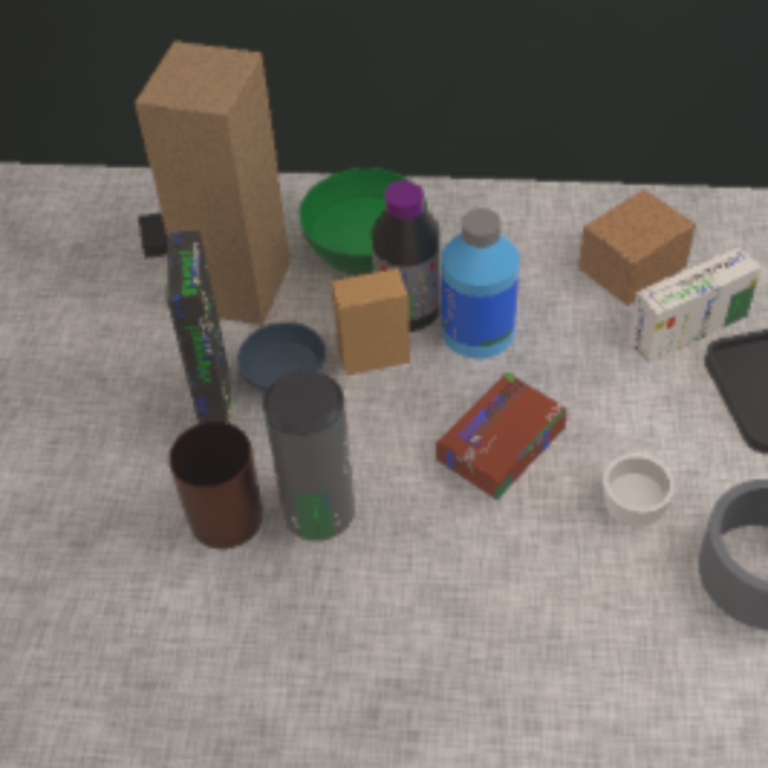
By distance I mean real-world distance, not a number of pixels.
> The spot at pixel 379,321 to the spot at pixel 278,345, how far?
103 mm.
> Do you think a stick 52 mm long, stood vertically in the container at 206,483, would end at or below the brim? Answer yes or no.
Yes.
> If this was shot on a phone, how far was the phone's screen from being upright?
50°.
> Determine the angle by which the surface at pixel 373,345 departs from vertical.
0°.
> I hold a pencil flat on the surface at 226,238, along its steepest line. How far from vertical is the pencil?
0°.
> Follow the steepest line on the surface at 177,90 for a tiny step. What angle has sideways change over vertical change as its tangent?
89°.
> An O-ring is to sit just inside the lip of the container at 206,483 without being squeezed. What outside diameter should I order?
54 mm.
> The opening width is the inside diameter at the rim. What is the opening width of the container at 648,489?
44 mm.
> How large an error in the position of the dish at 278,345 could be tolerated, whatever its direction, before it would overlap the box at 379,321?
11 mm.
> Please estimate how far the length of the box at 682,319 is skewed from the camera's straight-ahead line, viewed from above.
65°.
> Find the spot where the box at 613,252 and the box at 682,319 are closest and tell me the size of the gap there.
32 mm.
